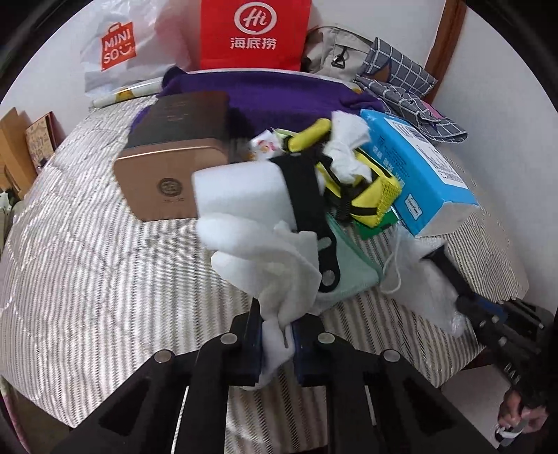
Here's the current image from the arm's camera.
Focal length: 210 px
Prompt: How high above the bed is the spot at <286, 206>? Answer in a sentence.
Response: Its height is 4.6 centimetres.

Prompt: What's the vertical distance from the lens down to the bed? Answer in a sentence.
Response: The camera is at 13.4 centimetres.

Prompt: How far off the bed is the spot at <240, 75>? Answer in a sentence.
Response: Its height is 3.1 centimetres.

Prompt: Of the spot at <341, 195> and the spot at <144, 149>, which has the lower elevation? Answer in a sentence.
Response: It's the spot at <341, 195>.

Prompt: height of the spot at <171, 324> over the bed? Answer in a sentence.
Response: It's 0.0 centimetres up.

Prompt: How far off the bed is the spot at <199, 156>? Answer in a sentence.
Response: Its height is 5.8 centimetres.

